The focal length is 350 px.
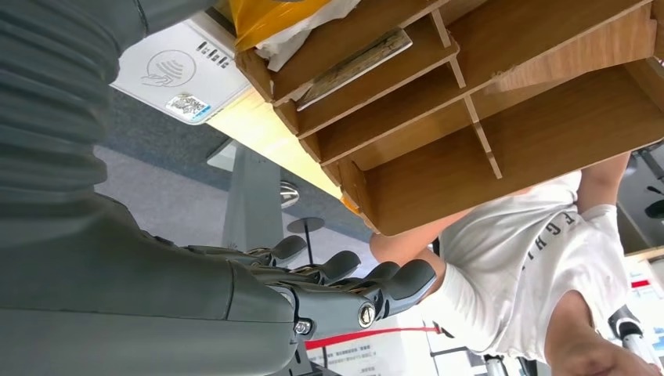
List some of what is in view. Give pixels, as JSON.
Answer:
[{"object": "white card reader", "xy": [176, 70]}, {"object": "box", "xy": [485, 133]}, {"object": "flat card", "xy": [355, 59]}]

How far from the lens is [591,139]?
0.210 meters

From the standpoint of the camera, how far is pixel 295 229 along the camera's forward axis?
208.3cm

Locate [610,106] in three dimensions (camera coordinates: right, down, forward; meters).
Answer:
(0.169, -0.048, 0.210)

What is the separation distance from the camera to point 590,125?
212 mm

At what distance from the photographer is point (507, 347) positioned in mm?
658

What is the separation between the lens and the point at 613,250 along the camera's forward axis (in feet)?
2.326

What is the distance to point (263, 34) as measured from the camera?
18.0 cm

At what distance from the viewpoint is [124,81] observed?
223 millimetres

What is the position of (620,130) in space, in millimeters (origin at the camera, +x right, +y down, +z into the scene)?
(170, -33, 203)

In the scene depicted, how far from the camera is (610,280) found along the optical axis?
0.694 metres
